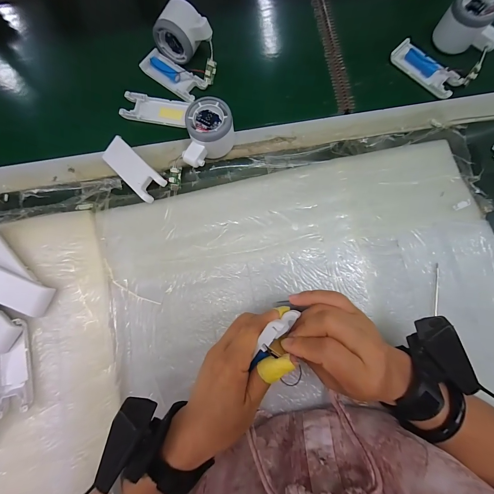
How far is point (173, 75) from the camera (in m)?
0.381
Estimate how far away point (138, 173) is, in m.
0.339
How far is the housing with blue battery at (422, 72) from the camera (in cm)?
37.9
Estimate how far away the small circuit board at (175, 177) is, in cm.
34.9
